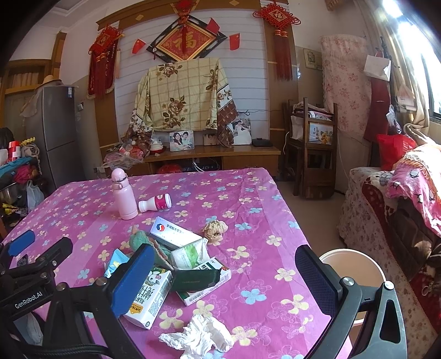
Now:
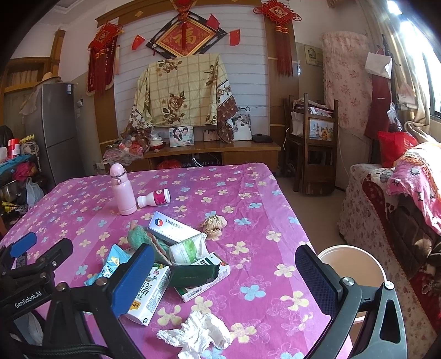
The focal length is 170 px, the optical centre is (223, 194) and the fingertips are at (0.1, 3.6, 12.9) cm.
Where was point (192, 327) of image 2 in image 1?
[194, 330]
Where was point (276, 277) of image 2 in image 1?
[277, 281]
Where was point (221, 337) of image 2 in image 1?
[222, 340]
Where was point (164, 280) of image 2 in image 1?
[166, 285]
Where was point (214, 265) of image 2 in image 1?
[215, 270]
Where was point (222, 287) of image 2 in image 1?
[223, 291]
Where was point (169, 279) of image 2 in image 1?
[171, 283]
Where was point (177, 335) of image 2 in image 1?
[179, 338]
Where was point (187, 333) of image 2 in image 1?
[189, 336]
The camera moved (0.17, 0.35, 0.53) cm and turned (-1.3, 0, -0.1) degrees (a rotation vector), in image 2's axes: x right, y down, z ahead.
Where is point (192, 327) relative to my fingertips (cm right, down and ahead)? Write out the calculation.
Match in image 1: (194, 330)
Lens distortion: too large to triangulate
Depth ~ 17.9 cm
Right of the camera ~ -4.3 cm
Down from the camera ~ 18.2 cm
Offset = (right, down, depth) - fingertips = (-4.3, 18.2, 17.9) - (0.1, 3.6, 12.9) = (-4.4, 14.6, 5.0) cm
Between the fingers? no
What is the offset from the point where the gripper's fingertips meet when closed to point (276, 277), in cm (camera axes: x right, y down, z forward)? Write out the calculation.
Match in image 1: (277, 281)
Lens distortion: too large to triangulate
Depth ~ 28.6 cm
Right of the camera ~ 10.2 cm
Down from the camera ~ 15.8 cm
Offset = (right, down, depth) - fingertips = (10.2, 15.8, 28.6) - (0.1, 3.6, 12.9) = (10.1, 12.2, 15.7) cm
Between the fingers? no
